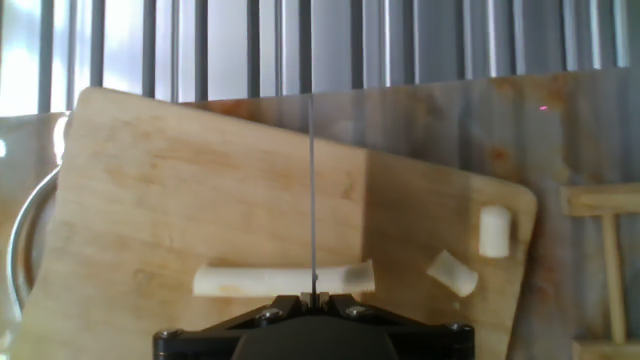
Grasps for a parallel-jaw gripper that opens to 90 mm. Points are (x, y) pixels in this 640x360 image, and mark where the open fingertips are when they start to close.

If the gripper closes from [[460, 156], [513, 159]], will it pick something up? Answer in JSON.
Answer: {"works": false, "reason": "misses"}

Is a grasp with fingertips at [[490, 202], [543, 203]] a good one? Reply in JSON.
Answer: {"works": false, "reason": "finger_hits_object"}

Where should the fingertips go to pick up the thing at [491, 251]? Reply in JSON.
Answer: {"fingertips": [[462, 229], [520, 232]]}

